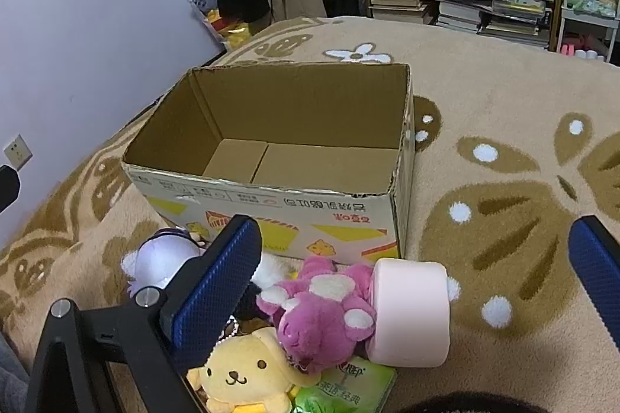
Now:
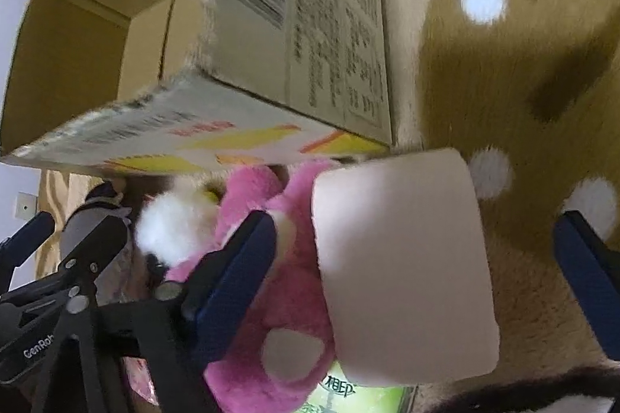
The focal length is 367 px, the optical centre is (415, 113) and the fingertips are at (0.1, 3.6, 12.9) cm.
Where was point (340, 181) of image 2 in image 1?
[393, 263]
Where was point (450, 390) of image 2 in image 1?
[410, 399]
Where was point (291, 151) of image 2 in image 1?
[357, 252]
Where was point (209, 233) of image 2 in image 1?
[292, 275]
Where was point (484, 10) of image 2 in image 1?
[459, 216]
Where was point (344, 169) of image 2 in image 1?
[394, 260]
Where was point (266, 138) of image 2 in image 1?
[363, 236]
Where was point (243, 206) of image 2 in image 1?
[321, 270]
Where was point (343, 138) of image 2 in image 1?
[391, 250]
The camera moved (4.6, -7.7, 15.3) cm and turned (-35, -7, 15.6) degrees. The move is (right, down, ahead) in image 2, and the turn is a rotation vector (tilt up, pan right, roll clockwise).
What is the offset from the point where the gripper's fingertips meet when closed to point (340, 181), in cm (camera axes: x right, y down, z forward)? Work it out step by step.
Same point in image 1: (393, 263)
Lens distortion: too large to triangulate
Estimated depth ≈ 10.9 cm
Right of the camera = (x − centre x) × depth ÷ focal length = (340 − 415) × 10.9 ÷ 367 = -2.2 cm
Down from the camera = (y − centre y) × depth ÷ focal length = (181 − 113) × 10.9 ÷ 367 = 2.0 cm
Offset = (right, down, depth) − fingertips = (-2.2, 2.0, 10.9) − (0.1, 3.6, 12.9) = (-2.3, -1.6, -2.0) cm
Between the fingers? no
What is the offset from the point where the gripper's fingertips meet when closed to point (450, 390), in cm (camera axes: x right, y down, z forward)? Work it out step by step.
Same point in image 1: (410, 399)
Lens distortion: too large to triangulate
Estimated depth ≈ 12.5 cm
Right of the camera ≈ 1.5 cm
Down from the camera ≈ 12.1 cm
Offset = (right, down, depth) − fingertips = (1.5, 12.1, 12.5) − (0.1, 3.6, 12.9) = (1.4, 8.5, -0.4) cm
Between the fingers? no
